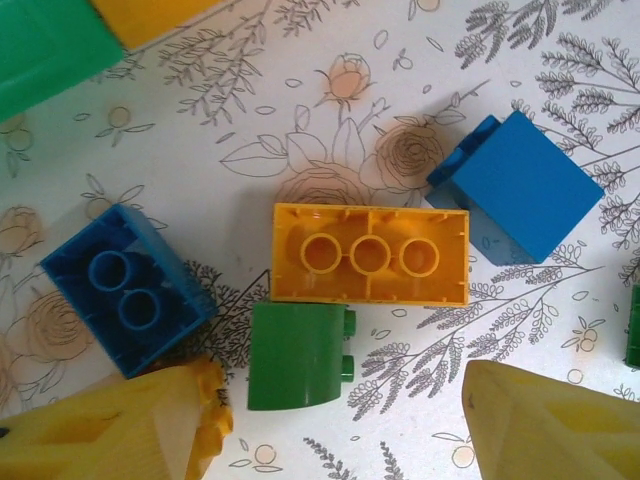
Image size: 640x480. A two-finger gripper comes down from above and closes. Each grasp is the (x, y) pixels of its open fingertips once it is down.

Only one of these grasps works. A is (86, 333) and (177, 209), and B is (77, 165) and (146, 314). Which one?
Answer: A

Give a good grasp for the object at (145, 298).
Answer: [[85, 336], [206, 240]]

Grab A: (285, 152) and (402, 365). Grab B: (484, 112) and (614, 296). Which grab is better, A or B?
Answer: A

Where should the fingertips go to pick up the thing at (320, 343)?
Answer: [[310, 164], [397, 360]]

